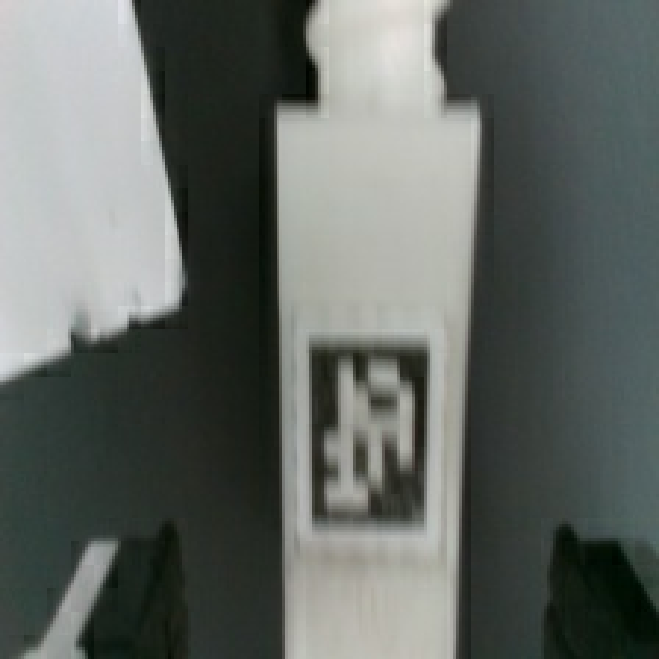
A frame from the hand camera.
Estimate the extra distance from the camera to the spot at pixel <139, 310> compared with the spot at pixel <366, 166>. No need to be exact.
36 mm
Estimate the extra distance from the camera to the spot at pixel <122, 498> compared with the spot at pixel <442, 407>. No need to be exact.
38 mm
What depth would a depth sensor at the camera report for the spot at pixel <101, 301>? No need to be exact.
108 mm
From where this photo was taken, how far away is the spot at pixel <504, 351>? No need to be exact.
105 mm
